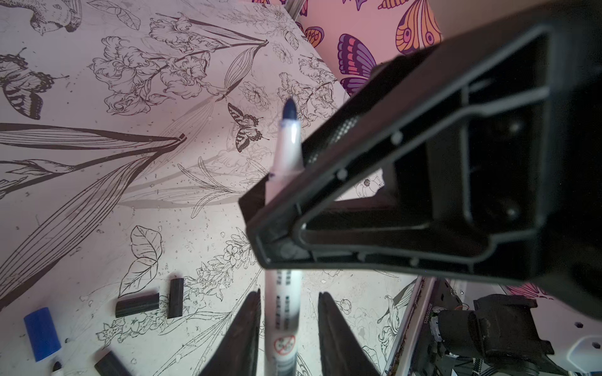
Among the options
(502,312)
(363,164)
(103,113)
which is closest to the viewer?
(363,164)

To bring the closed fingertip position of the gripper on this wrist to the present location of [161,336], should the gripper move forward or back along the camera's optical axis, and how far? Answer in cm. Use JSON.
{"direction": "forward", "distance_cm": 11.4}

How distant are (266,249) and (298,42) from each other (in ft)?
2.08

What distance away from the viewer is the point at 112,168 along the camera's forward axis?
245mm

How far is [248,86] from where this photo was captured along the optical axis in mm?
407

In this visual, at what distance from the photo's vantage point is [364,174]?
0.06 m

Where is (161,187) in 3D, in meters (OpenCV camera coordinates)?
(-0.158, 0.005, 0.261)

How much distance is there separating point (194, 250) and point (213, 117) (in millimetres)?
195

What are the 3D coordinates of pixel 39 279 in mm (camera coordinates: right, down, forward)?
(-218, 79, 184)

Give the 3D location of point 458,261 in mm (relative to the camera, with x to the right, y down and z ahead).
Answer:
(49, 21, 61)

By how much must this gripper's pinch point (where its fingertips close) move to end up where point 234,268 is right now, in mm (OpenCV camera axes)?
(-67, 49, 172)

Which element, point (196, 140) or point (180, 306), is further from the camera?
point (196, 140)

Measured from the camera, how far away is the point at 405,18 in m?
0.48

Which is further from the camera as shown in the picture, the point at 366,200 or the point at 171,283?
the point at 171,283

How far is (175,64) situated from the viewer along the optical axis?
1.133ft

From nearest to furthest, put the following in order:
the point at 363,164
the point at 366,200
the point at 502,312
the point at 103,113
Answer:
the point at 363,164 → the point at 366,200 → the point at 103,113 → the point at 502,312

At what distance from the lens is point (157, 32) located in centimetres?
35.4

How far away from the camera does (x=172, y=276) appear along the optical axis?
0.23 metres

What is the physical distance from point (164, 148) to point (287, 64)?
0.35 metres

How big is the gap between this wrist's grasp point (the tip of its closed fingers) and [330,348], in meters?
0.03

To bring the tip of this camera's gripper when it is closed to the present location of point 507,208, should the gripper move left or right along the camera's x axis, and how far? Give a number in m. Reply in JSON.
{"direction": "right", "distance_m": 0.058}

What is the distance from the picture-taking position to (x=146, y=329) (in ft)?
0.67

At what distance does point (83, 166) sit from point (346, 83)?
0.62 m

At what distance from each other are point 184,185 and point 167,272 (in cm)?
9.9

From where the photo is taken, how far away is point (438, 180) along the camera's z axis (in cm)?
6.5

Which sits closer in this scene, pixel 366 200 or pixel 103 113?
pixel 366 200

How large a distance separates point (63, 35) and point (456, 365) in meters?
0.75
